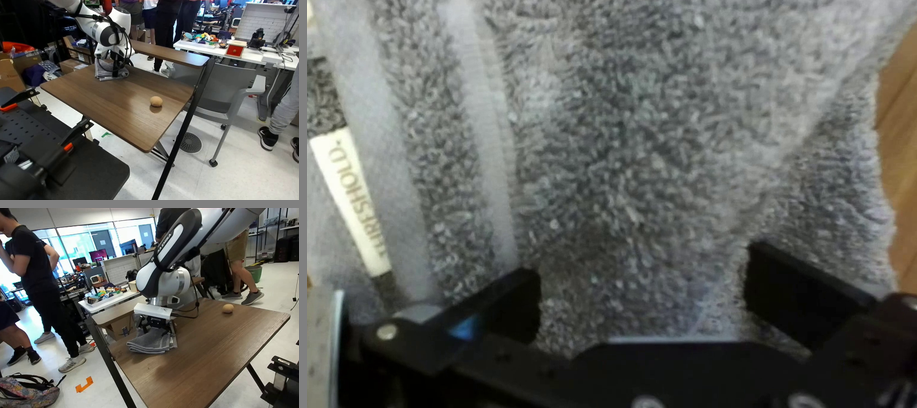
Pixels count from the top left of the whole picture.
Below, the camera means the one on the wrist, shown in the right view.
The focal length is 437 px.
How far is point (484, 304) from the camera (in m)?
0.11
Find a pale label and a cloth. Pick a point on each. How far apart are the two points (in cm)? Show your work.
Pale label: at (349, 200), depth ≈ 11.6 cm
Cloth: at (633, 128), depth ≈ 11.8 cm
Difference across the image ≈ 7.8 cm
Depth difference = 11.8 - 11.6 = 0.2 cm
Straight-line distance = sqrt(difference across the image^2 + depth difference^2) = sqrt(7.8^2 + 0.2^2) = 7.8 cm
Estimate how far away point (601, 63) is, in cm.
11.5
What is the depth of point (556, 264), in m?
0.13
